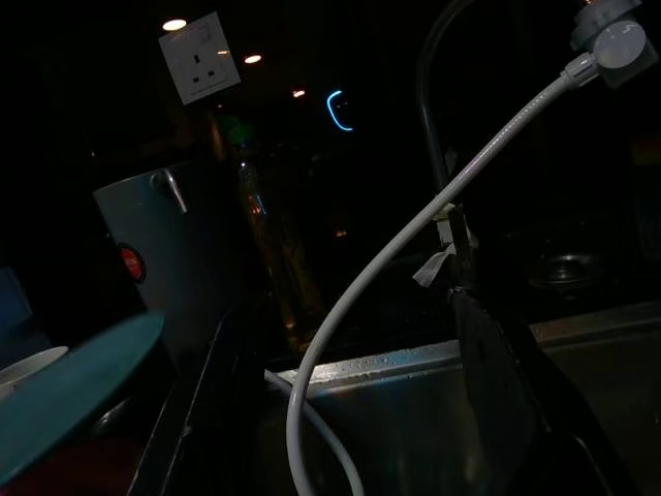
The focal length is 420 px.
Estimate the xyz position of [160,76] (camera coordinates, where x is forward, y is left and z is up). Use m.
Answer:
(0.517, 0.215, 0.201)

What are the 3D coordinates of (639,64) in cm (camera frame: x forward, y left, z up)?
(28.7, -21.4, 12.0)

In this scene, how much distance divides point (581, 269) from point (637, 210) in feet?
0.263

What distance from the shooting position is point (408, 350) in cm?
44.4

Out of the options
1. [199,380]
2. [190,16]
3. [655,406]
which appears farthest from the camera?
[190,16]

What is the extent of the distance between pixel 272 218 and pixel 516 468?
15.86 inches

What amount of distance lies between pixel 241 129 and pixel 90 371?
0.280 metres

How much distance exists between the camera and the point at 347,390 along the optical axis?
440 mm

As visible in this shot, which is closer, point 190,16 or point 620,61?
point 620,61

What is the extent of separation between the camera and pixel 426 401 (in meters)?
0.424

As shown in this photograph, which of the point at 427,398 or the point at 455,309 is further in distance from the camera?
the point at 427,398

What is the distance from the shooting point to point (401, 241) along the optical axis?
0.347 m

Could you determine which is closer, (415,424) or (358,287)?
(358,287)

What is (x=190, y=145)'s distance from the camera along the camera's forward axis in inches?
20.99

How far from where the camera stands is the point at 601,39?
0.926 ft

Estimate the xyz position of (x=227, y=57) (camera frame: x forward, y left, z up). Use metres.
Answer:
(0.497, 0.125, 0.217)

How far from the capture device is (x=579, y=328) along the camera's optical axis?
393 millimetres

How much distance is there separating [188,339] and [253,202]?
168mm

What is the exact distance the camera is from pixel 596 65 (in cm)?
28.9

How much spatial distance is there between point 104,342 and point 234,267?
0.489 feet

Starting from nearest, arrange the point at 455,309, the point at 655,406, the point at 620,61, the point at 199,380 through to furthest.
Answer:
the point at 199,380, the point at 455,309, the point at 620,61, the point at 655,406

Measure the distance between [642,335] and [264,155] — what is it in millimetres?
408

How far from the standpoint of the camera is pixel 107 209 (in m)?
0.433
